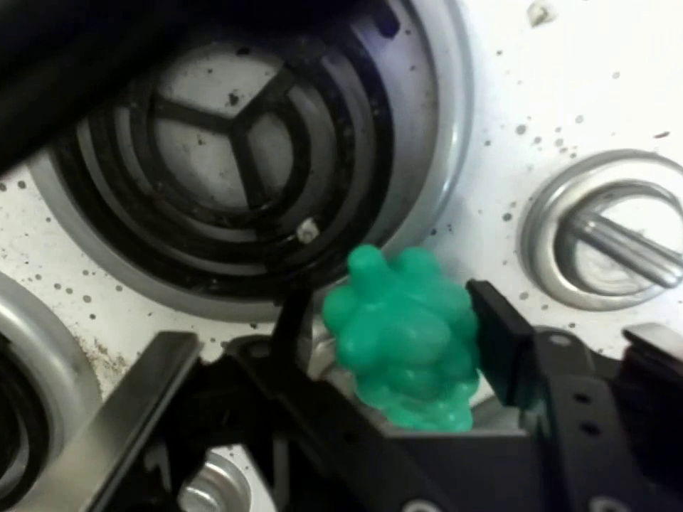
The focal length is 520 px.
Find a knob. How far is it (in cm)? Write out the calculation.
Position in the image: (616, 217)
Opposite edges: (586, 158), (641, 302)
Size in the image = √((641 - 586)² + (302 - 158)²) = 154 px
Actual size ≈ 4.8 cm
Depth = focal length · actual size / size in the image = 520 · 4.8 / 154 = 16.2 cm
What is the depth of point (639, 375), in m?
0.114
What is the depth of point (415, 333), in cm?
13.5
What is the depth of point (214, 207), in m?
0.163
